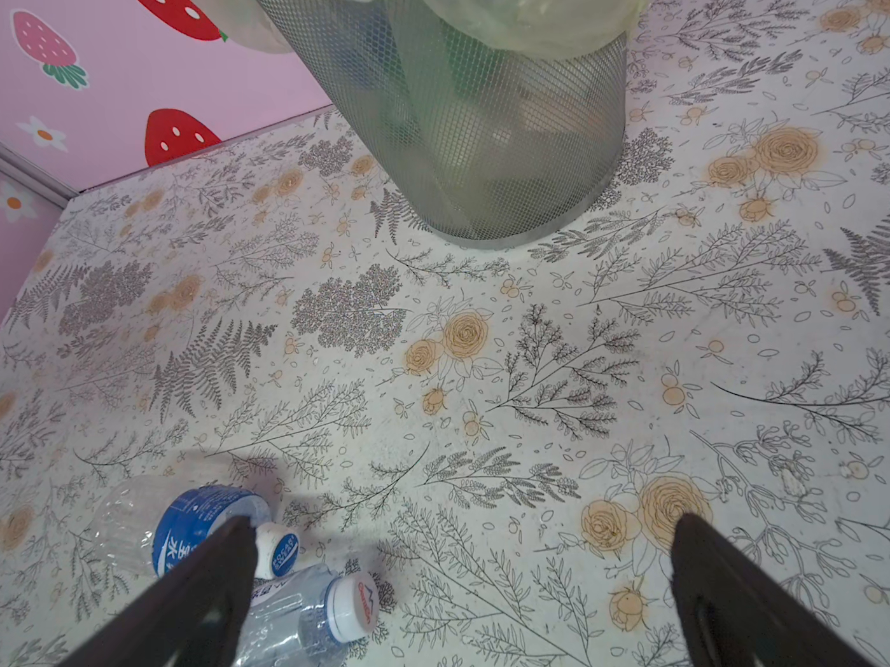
the white cap at (354, 592)_width	31 mm
